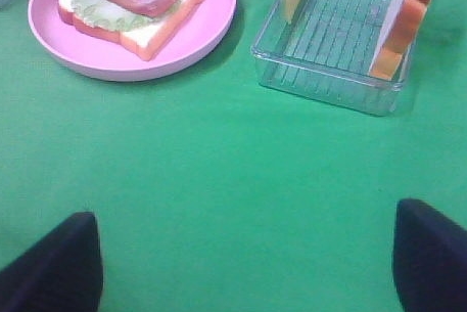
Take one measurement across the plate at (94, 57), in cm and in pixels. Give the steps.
Actual size ~ 20.4 cm
Edges: (29, 9), (234, 9)
Size in the image = 234 - 29 = 205 px
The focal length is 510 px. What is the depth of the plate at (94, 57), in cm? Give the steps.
Depth = focal length * actual size / size in the image = 510 * 20.4 / 205 = 50.8 cm
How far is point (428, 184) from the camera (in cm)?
40.8
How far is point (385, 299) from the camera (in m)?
0.349
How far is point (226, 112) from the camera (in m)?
0.459
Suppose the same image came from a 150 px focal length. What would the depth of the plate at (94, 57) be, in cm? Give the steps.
Depth = focal length * actual size / size in the image = 150 * 20.4 / 205 = 14.9 cm
